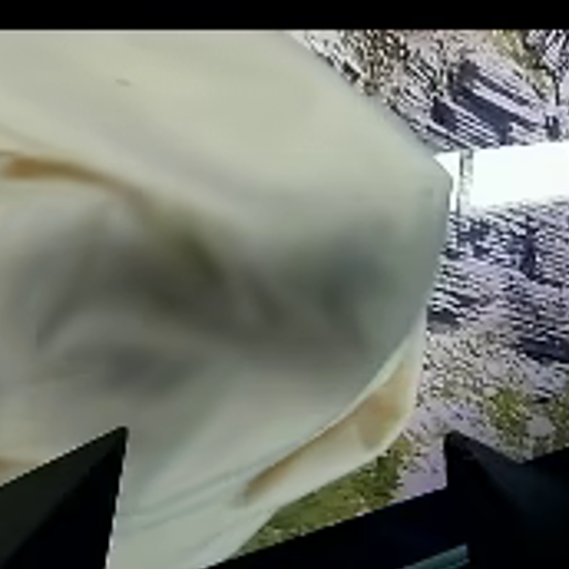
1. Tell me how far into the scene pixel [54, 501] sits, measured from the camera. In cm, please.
11.8 cm.
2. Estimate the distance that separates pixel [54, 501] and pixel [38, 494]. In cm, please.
0.4 cm.
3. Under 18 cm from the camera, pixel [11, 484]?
Yes.
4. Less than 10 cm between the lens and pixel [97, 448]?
No.
